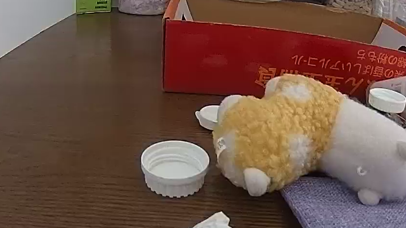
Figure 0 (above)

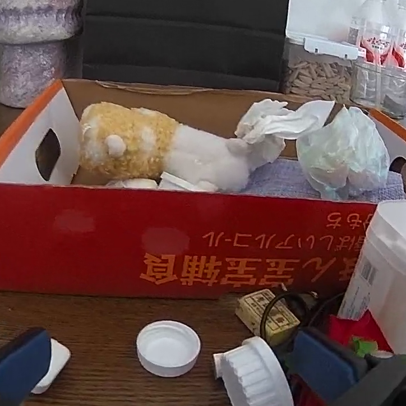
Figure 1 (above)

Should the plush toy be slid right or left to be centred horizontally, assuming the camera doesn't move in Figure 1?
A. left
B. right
B
